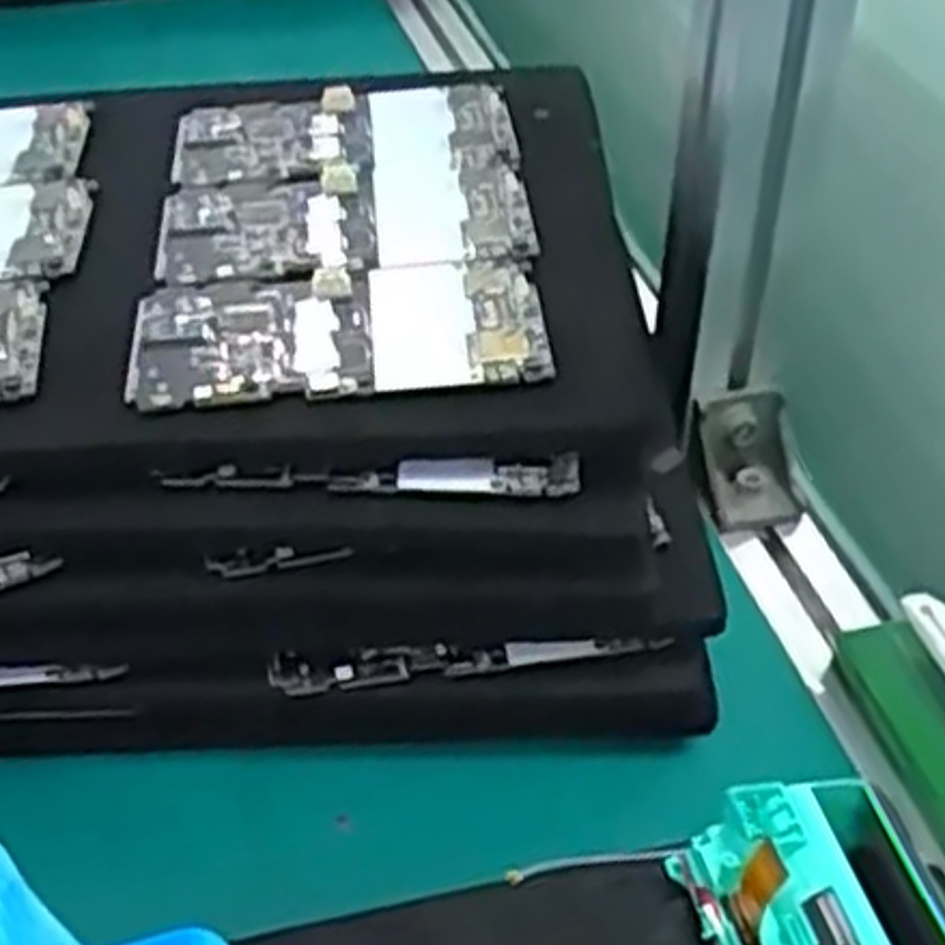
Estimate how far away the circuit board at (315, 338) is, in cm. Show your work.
Opposite edges: (128, 355), (545, 321)
Actual size ≈ 13.3 cm
Size in the image = sqrt((545 - 128)^2 + (355 - 321)^2) = 418 px
Focal length ≈ 1380 px
Distance from the camera = focal length * actual size / size in the image = 1380 * 13.3 / 418 = 43.9 cm
